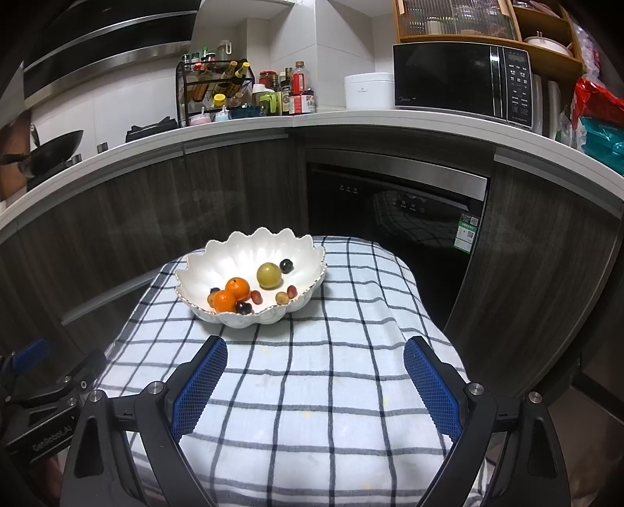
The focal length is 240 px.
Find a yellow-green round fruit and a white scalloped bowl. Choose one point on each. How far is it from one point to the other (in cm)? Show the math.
Yellow-green round fruit: at (269, 275), depth ~ 43.8 cm
White scalloped bowl: at (241, 254), depth ~ 52.6 cm
Gap across the image ~ 9.4 cm
Depth gap = 52.6 - 43.8 = 8.8 cm
Distance = sqrt(gap across the image**2 + depth gap**2) = sqrt(9.4**2 + 8.8**2) = 12.9 cm
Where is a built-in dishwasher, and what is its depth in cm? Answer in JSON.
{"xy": [421, 210], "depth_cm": 52.5}
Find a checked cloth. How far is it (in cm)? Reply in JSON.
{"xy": [315, 414], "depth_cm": 24.6}
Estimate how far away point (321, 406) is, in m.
0.26
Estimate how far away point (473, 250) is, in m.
0.45
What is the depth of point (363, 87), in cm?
69.9
